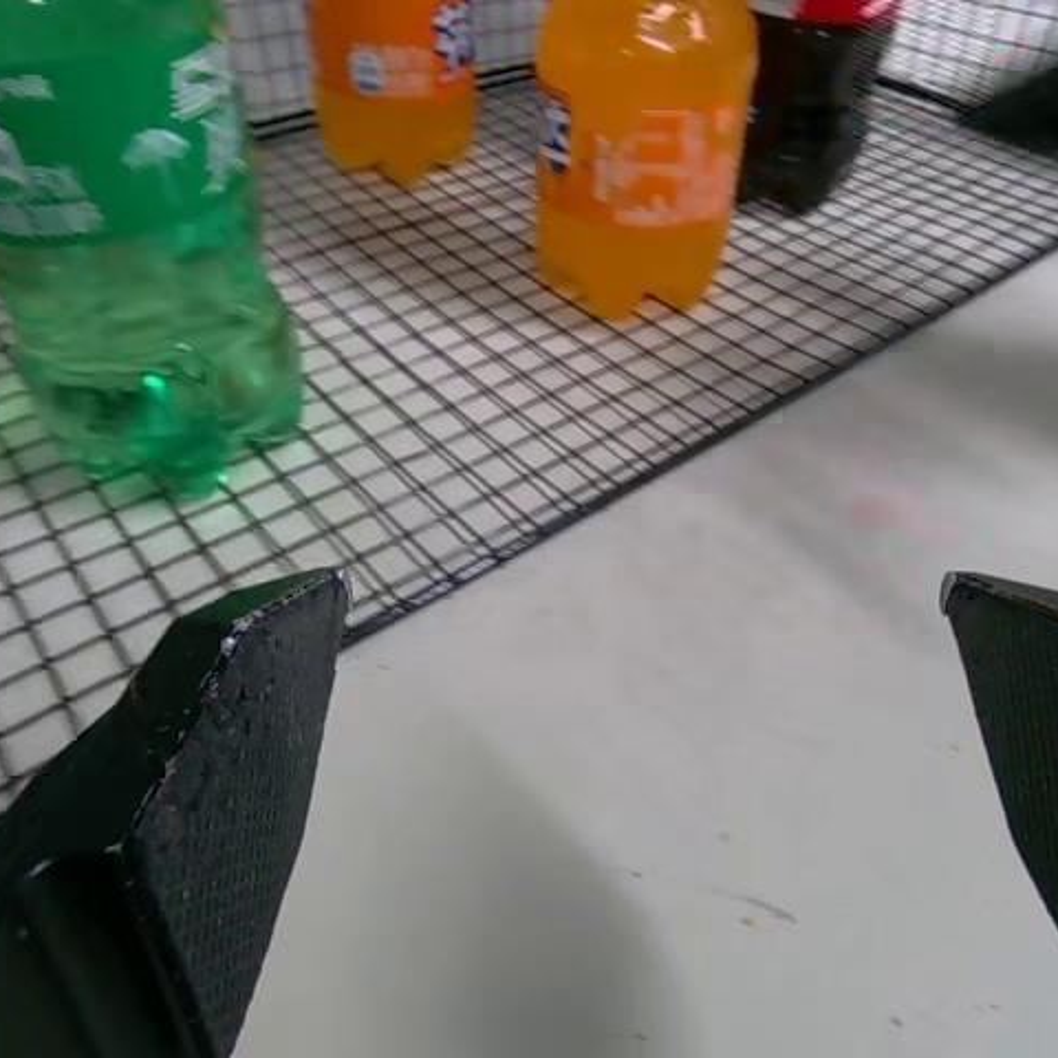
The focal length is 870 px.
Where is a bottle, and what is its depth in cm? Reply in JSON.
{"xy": [646, 82], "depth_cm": 22.1}
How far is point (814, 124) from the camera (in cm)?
30.5
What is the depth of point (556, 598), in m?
0.188
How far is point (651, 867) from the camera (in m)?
0.145
